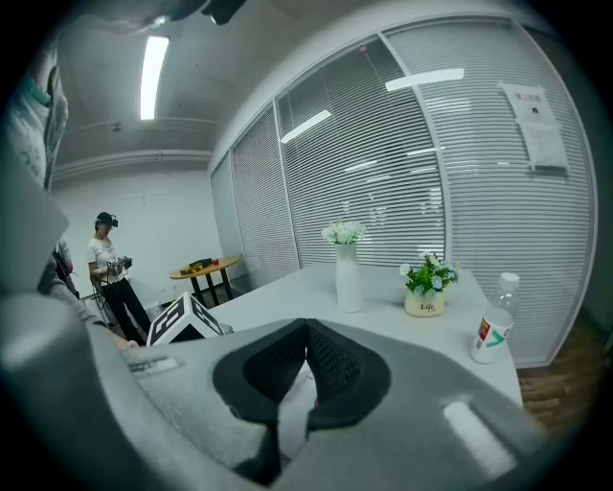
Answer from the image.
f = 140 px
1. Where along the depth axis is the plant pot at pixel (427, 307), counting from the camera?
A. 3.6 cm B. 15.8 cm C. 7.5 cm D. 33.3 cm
D. 33.3 cm
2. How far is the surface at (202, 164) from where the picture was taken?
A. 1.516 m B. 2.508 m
B. 2.508 m
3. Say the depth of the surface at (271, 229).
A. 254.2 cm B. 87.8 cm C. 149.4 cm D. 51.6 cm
C. 149.4 cm
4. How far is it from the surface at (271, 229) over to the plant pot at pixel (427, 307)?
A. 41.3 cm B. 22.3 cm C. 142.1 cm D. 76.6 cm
C. 142.1 cm
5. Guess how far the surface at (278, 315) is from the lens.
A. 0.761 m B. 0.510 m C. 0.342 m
B. 0.510 m
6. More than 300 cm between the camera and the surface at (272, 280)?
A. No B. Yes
A. No
